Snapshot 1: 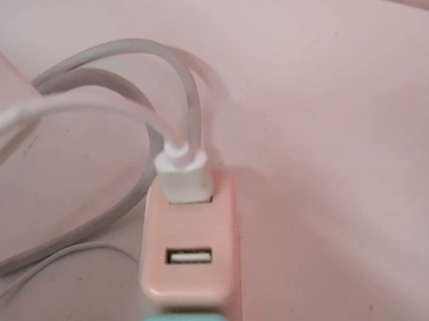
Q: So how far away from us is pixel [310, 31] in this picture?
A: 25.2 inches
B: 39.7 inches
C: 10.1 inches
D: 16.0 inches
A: C: 10.1 inches
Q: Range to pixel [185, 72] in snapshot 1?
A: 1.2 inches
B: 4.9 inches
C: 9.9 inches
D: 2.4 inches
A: C: 9.9 inches
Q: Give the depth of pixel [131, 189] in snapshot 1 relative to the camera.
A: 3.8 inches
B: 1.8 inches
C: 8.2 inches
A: C: 8.2 inches
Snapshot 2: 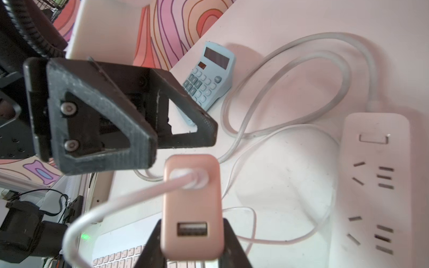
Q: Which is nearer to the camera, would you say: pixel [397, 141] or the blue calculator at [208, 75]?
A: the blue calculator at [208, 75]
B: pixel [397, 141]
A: B: pixel [397, 141]
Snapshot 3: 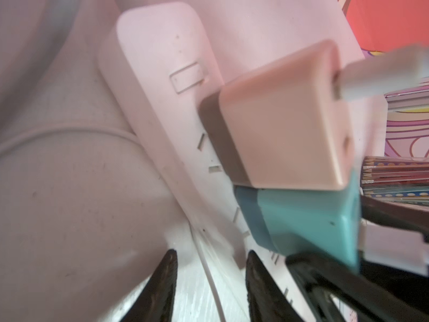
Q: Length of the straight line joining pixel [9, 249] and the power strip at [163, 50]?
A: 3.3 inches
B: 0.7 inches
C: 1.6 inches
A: A: 3.3 inches
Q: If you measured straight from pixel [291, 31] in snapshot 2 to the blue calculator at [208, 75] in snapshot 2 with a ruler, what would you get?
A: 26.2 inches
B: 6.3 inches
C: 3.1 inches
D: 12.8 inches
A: B: 6.3 inches
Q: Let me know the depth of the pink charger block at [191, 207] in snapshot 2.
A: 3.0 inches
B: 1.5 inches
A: A: 3.0 inches
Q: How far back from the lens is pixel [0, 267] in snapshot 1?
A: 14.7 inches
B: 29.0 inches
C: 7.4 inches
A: C: 7.4 inches
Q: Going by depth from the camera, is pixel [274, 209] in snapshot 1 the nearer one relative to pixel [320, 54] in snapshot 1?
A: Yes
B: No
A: A: Yes
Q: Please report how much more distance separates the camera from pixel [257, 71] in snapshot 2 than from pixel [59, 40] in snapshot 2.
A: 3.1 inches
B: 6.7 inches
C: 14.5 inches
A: B: 6.7 inches
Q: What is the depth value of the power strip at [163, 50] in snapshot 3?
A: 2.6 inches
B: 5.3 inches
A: A: 2.6 inches
